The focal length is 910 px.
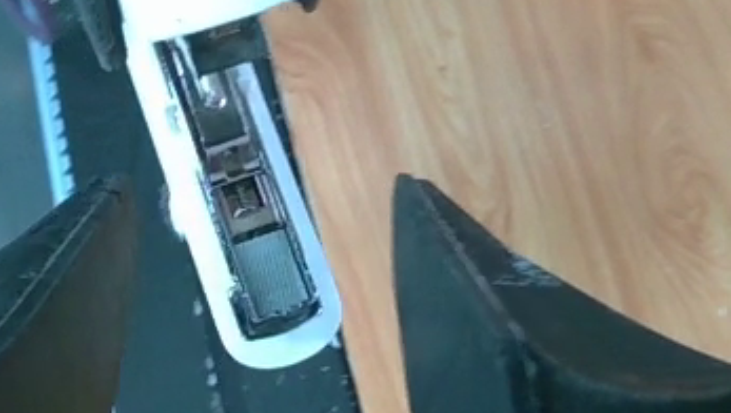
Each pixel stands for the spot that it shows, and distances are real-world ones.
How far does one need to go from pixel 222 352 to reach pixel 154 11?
328 mm

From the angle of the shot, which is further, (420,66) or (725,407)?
(420,66)

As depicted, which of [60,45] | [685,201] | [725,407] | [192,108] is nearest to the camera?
[725,407]

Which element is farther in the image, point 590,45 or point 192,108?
point 590,45

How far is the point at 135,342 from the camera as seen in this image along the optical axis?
44.6cm

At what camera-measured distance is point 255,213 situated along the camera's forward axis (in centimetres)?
17.6

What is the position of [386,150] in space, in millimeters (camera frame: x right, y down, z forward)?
(9, -28, 443)

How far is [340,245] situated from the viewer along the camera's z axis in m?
0.440

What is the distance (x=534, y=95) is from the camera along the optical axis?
0.432 meters

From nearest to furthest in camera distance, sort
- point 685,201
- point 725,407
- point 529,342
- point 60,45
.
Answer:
1. point 725,407
2. point 529,342
3. point 685,201
4. point 60,45

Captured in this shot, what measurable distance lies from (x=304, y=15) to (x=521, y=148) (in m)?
0.128

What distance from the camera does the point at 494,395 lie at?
0.080 m

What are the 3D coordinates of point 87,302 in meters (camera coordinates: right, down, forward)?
(-0.033, 0.011, 0.106)

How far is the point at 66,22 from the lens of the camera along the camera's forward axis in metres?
0.479

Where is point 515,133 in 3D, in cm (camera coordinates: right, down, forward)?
(6.8, -3.5, 43.2)

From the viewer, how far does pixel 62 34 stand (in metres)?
0.478

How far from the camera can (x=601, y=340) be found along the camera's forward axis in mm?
84

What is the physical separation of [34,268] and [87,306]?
0.41 inches

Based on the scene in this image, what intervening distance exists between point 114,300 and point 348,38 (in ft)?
1.119

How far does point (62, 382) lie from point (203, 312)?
0.351 meters

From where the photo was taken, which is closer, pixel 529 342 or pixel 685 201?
pixel 529 342

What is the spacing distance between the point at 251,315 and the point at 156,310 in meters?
0.281

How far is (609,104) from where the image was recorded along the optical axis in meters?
0.426
